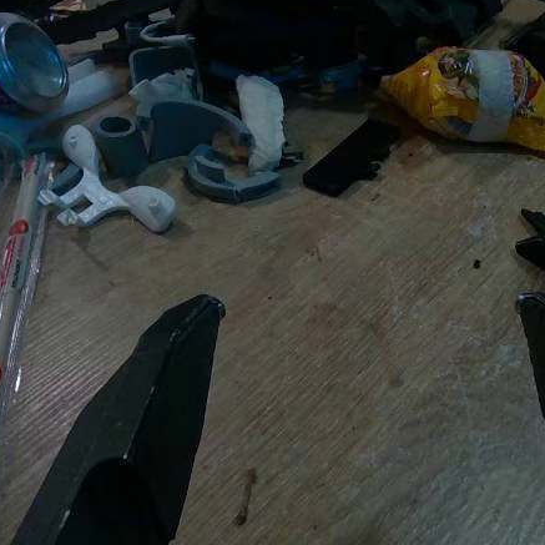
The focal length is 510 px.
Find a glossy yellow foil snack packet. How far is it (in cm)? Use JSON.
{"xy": [478, 95], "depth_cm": 31.4}
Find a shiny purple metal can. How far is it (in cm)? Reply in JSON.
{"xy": [4, 64], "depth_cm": 29.6}
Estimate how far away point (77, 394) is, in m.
0.19
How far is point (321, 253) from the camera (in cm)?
25.4
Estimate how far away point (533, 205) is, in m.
0.29
